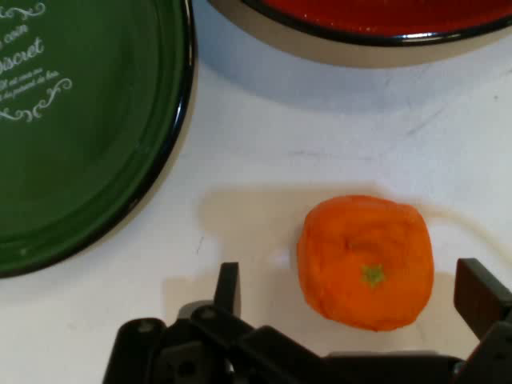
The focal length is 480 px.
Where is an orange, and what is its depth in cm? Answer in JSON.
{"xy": [366, 261], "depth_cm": 19.9}
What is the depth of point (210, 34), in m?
0.255
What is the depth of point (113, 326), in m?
0.258
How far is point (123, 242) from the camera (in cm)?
25.9
